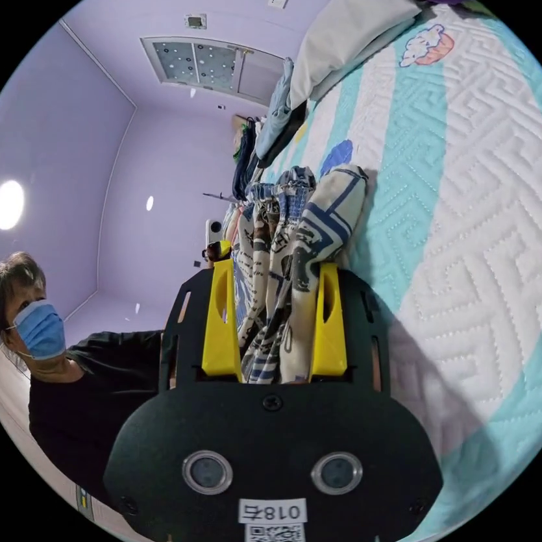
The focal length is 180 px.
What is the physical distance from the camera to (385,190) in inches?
4.25

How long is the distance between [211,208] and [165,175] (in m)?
0.866

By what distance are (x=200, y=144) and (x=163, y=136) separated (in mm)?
610

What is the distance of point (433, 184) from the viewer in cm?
7.1

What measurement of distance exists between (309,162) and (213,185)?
2.484m

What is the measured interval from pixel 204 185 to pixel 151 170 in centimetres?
87.5

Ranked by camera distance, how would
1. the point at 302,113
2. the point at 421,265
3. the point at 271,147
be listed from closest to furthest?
the point at 421,265 → the point at 302,113 → the point at 271,147

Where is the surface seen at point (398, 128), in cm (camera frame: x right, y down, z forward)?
(9.9, -11.0, 9.4)

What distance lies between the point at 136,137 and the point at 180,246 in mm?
1882

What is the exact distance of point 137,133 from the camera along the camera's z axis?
1.839 meters

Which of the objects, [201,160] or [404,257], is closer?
[404,257]

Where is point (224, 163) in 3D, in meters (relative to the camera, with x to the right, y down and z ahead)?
(-0.669, -1.498, 2.263)

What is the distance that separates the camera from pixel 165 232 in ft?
8.047

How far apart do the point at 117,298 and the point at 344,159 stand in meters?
3.828

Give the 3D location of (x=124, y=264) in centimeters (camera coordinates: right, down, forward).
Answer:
(-240.9, -8.3, 247.9)

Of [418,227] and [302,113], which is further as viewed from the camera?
[302,113]

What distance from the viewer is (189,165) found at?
2.189m

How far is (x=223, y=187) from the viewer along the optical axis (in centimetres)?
238.0

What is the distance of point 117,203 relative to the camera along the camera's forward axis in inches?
84.23

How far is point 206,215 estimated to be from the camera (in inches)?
97.49

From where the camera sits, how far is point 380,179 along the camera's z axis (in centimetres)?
11.4

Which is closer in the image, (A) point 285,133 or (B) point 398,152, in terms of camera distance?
(B) point 398,152

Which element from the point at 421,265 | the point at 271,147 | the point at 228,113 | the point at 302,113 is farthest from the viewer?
the point at 228,113
